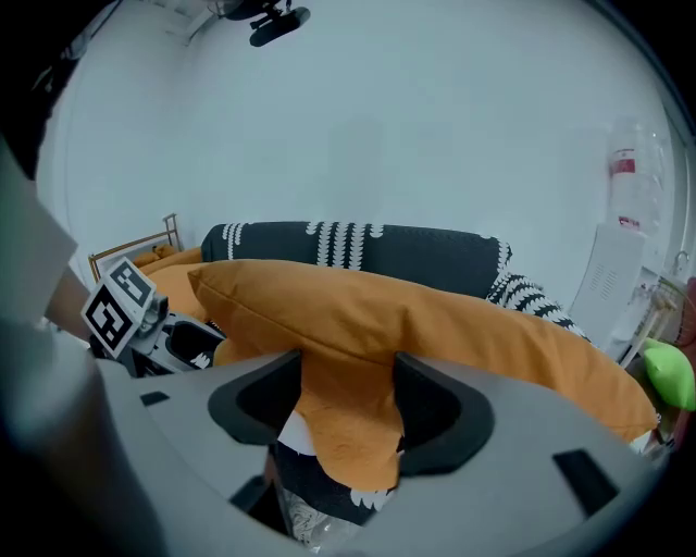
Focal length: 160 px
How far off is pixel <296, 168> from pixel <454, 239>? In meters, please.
Close to 0.677 meters.
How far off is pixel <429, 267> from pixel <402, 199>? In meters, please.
Close to 0.254 meters.
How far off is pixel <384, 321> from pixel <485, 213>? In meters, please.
Close to 0.633 meters.
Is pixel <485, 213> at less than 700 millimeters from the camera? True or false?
True
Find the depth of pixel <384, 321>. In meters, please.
0.095 meters from the camera.
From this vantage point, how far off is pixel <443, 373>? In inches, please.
The depth is 2.4 inches.
